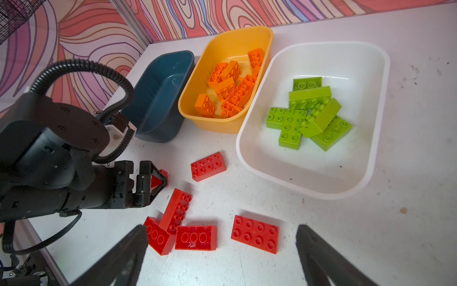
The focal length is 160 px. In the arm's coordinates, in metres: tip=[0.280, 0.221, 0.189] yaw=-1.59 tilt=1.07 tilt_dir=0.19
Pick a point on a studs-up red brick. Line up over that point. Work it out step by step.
Studs-up red brick: pixel (253, 232)
Going straight down, the gripper lands at: (258, 241)
Error right in the picture ≈ -0.007 m
Error up in the picture ≈ 0.010 m
Picture right, in the arm's axes = (cos(yaw), sin(yaw)) = (cos(-1.59), sin(-1.59)) = (-0.019, -1.000)
Picture up, in the arm's axes = (-sin(yaw), cos(yaw)) = (1.000, -0.019)
Move = error right × picture right + error up × picture up = -0.007 × (-0.019, -1.000) + 0.010 × (1.000, -0.019) = (0.010, 0.007) m
Goal = tip + move = (0.280, 0.221) + (0.010, 0.007) = (0.290, 0.228) m
Distance to move = √(0.010² + 0.007²) = 0.012 m
Lined up before moving (within 0.02 m)? 0.012 < 0.02, so yes
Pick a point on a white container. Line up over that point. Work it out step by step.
White container: pixel (329, 175)
Going straight down, the gripper lands at: (258, 241)
Error right in the picture ≈ 0.114 m
Error up in the picture ≈ 0.078 m
Picture right, in the arm's axes = (cos(yaw), sin(yaw)) = (cos(-1.59), sin(-1.59)) = (-0.019, -1.000)
Picture up, in the arm's axes = (-sin(yaw), cos(yaw)) = (1.000, -0.019)
Move = error right × picture right + error up × picture up = 0.114 × (-0.019, -1.000) + 0.078 × (1.000, -0.019) = (0.076, -0.115) m
Goal = tip + move = (0.280, 0.221) + (0.076, -0.115) = (0.356, 0.106) m
Distance to move = √(0.076² + (-0.115)²) = 0.138 m
Lined up before moving (within 0.02 m)? 0.138 ≥ 0.02, so no
